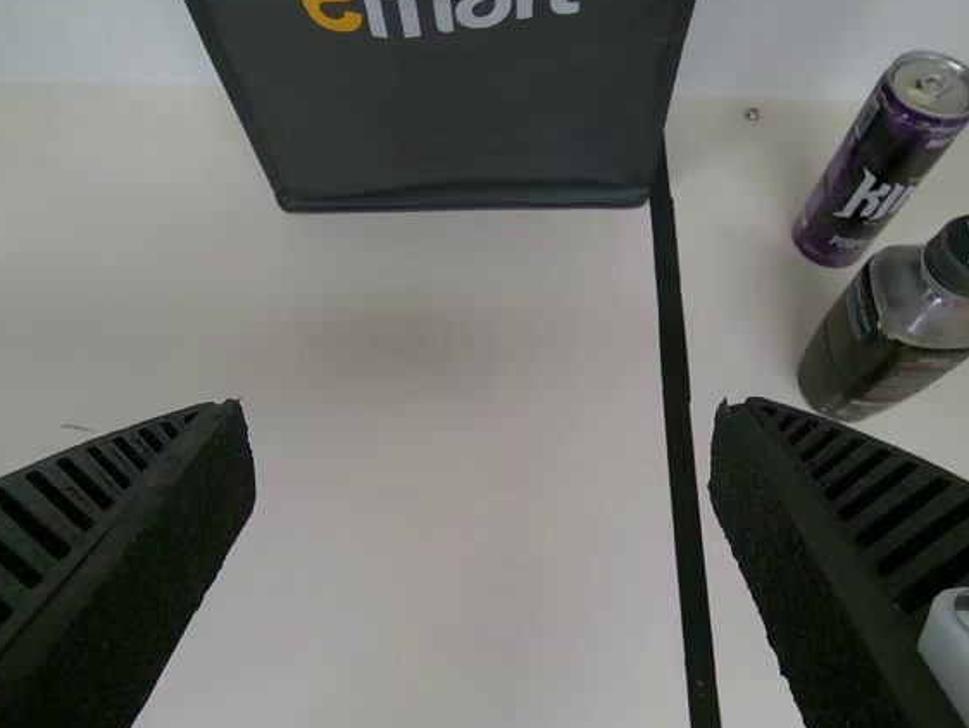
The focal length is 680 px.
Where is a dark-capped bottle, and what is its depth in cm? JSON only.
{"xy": [914, 314], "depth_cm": 35.6}
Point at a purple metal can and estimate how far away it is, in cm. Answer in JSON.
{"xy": [926, 99], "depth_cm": 39.2}
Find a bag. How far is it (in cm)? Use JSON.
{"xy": [388, 83], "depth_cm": 40.2}
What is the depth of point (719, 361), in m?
0.485
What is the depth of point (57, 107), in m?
0.575
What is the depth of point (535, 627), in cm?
40.6
